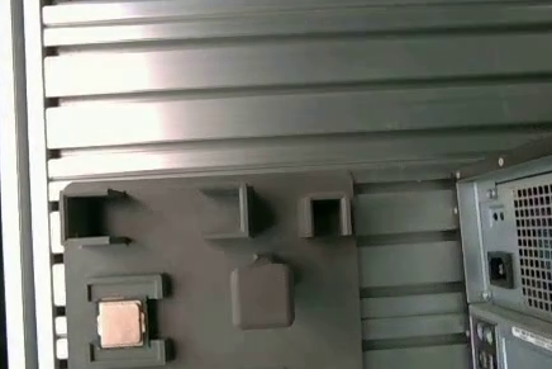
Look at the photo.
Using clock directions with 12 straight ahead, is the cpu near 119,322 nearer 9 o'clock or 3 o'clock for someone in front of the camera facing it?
3 o'clock

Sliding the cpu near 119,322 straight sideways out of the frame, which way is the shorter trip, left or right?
left

